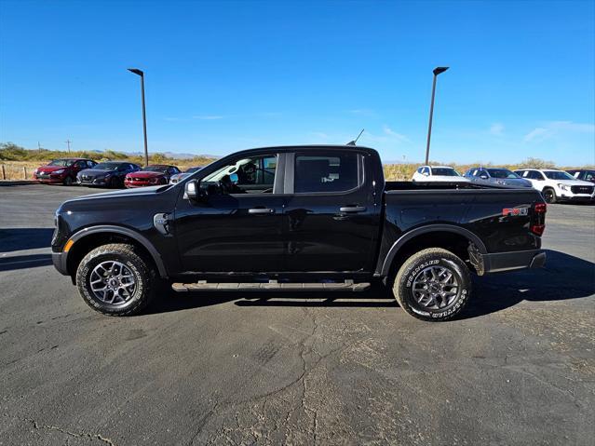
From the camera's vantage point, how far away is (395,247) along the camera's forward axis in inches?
151

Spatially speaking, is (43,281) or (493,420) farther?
(43,281)

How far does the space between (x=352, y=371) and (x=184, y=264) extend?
2.10 meters

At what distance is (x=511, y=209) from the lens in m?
3.89

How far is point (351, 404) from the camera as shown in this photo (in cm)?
256

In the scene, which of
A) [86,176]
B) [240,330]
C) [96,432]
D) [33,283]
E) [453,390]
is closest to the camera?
[96,432]

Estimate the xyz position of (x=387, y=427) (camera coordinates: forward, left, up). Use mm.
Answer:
(2341, -600, -1359)

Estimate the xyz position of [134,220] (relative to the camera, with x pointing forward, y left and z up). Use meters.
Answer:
(3.80, 1.76, 0.03)

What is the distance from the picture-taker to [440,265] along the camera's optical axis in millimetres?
3848

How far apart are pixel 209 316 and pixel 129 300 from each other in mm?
899

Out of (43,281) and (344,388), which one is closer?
(344,388)

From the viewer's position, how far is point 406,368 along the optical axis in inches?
119

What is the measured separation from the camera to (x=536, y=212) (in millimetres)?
3890

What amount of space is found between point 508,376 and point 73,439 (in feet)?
10.6

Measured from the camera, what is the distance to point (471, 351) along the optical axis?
129 inches

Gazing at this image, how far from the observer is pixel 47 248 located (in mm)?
6725

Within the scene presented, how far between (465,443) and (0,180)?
30.6m

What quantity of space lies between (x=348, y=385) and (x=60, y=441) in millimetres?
1976

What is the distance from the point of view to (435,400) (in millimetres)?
2601

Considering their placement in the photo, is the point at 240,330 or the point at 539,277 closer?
the point at 240,330

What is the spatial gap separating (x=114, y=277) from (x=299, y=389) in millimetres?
2435

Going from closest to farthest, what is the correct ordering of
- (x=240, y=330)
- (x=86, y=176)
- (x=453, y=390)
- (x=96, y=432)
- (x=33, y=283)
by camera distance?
1. (x=96, y=432)
2. (x=453, y=390)
3. (x=240, y=330)
4. (x=33, y=283)
5. (x=86, y=176)

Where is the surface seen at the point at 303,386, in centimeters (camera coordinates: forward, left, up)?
(275, -4, -128)
